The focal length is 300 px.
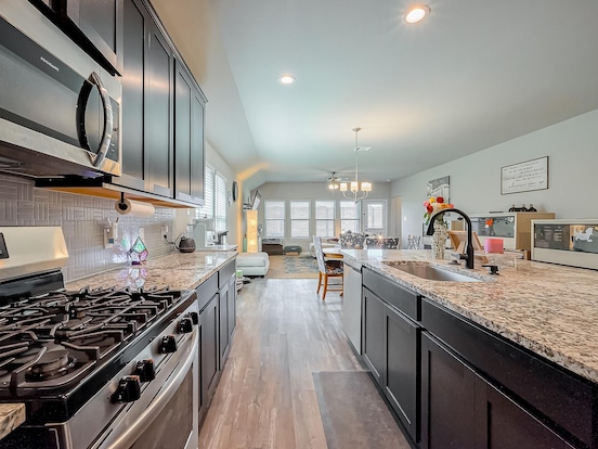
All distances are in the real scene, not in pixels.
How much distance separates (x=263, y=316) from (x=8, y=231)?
2.98 meters

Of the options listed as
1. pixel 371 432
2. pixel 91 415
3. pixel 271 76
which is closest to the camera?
pixel 91 415

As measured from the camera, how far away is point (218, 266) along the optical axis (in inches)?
79.8

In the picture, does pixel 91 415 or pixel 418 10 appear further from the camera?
pixel 418 10

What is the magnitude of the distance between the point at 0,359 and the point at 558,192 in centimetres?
579

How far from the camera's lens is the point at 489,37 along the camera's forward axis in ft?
7.54

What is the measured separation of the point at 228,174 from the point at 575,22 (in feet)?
17.9

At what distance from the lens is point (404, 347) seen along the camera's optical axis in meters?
1.58

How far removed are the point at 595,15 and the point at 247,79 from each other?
2628 millimetres

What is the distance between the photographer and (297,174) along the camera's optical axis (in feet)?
29.8

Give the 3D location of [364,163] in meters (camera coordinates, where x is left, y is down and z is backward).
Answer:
(-1.61, -1.52, -7.45)

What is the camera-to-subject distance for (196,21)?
1956 mm

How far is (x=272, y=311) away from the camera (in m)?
3.87

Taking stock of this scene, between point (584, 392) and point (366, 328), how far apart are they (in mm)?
1659

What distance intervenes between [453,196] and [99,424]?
767 centimetres

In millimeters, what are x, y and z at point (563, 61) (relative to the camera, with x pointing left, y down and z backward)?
(-2262, -1400, -2668)

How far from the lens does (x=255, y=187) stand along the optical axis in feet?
33.9

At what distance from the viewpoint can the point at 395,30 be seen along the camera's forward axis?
7.22 feet

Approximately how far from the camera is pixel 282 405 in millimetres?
1950

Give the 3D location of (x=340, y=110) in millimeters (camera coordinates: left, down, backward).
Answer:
(-522, -1458, -3805)

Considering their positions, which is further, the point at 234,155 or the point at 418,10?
the point at 234,155

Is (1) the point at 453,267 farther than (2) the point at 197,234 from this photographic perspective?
No

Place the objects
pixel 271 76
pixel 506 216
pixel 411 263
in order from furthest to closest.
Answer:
1. pixel 506 216
2. pixel 271 76
3. pixel 411 263
